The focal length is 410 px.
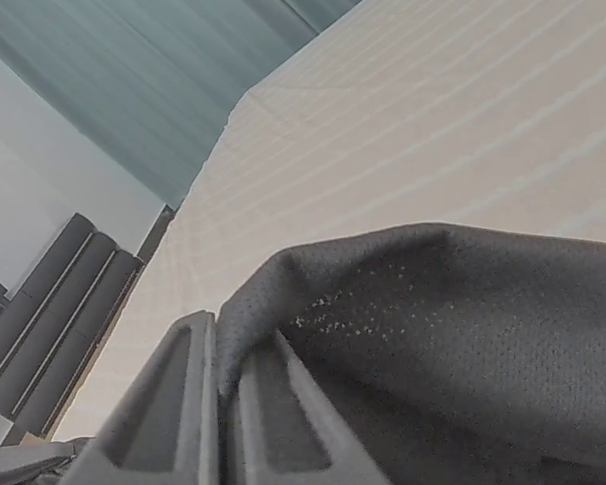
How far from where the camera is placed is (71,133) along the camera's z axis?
232.4cm

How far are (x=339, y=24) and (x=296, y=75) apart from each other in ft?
0.791

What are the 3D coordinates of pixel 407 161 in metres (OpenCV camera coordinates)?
(0.152, -0.110, 0.589)

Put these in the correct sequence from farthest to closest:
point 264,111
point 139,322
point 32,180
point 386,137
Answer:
1. point 32,180
2. point 264,111
3. point 139,322
4. point 386,137

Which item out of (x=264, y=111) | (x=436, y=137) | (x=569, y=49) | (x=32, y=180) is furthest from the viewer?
(x=32, y=180)

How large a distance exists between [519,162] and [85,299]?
7.609 feet

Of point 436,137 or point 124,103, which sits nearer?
point 436,137

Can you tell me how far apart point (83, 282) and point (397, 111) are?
2.129 metres

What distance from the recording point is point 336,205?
2.157 feet

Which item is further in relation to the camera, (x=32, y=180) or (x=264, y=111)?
(x=32, y=180)

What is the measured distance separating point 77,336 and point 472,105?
7.420 ft

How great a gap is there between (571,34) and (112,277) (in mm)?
2465

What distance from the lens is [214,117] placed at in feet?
6.947

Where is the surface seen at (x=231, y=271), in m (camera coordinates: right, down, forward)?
(-0.127, 0.055, 0.755)

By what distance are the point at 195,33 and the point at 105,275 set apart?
1516 millimetres

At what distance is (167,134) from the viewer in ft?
7.474

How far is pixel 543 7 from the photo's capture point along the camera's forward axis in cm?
51.8

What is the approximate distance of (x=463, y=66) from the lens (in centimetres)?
60.8

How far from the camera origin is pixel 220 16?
5.331 ft

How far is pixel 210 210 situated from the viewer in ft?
3.353

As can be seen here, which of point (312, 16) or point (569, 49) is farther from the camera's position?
point (312, 16)

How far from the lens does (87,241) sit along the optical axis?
2.267m

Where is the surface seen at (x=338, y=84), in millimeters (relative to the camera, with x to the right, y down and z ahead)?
(95, -367, 932)
